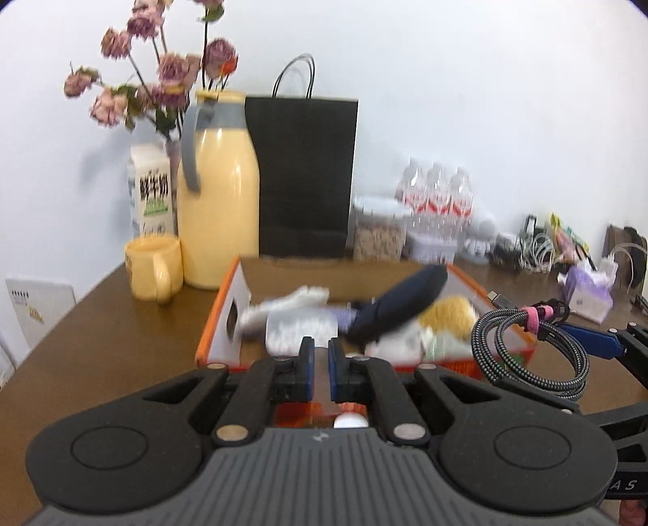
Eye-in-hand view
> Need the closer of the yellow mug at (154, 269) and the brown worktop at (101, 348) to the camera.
The brown worktop
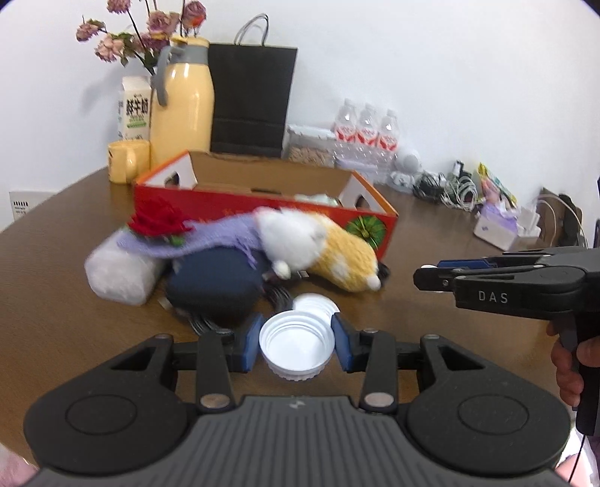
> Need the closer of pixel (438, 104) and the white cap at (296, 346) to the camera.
The white cap at (296, 346)
